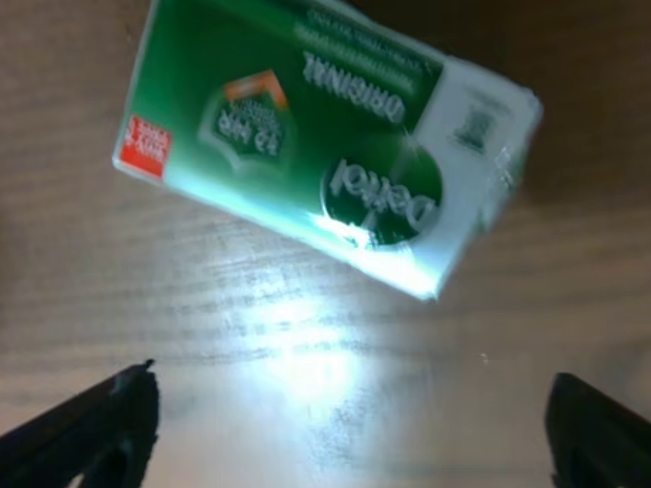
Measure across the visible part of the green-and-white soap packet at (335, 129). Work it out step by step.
Physical size ≈ 8.7 cm
Endpoints: (141, 46), (505, 202)
Size in the image = √((505 - 141)² + (202 - 46)²) = 396 px
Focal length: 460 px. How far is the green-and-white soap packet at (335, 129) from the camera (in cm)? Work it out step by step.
Distance from the camera = focal length · physical size / size in the image = 460 · 8.7 / 396 = 10.1 cm
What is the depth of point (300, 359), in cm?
15.5
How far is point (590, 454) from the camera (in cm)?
7.8
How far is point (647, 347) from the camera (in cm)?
15.3
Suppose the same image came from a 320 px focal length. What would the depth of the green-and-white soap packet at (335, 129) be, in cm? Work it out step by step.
Distance from the camera = focal length · physical size / size in the image = 320 · 8.7 / 396 = 7.0 cm
